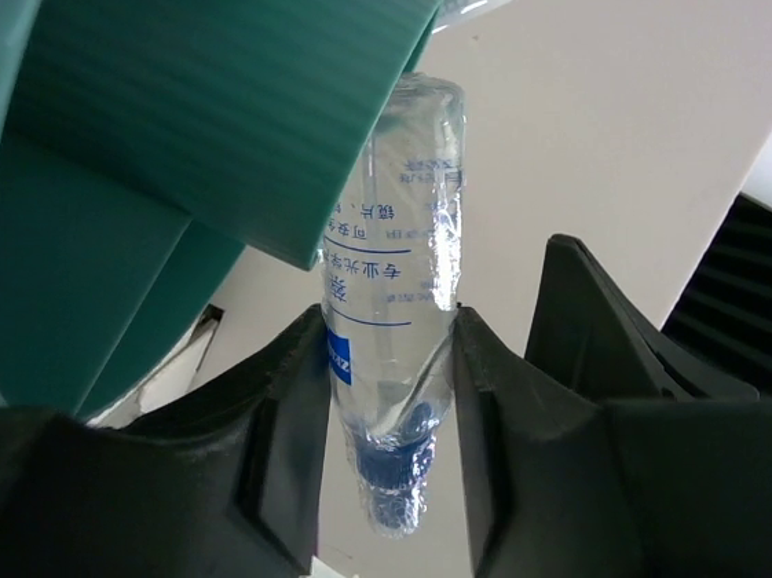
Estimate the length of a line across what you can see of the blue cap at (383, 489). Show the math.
Physical span ≈ 1.8 cm
Edges: (360, 493), (424, 484)
Apparent span = sqrt((424 - 360)^2 + (493 - 484)^2) = 65 px
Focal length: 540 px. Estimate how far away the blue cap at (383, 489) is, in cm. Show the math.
Depth = focal length * physical span / apparent span = 540 * 1.8 / 65 = 15.0 cm
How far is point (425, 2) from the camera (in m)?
0.09
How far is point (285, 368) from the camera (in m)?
0.10
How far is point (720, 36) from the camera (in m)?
0.69
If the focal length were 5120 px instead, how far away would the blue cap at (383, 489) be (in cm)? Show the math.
Depth = focal length * physical span / apparent span = 5120 * 1.8 / 65 = 141.8 cm
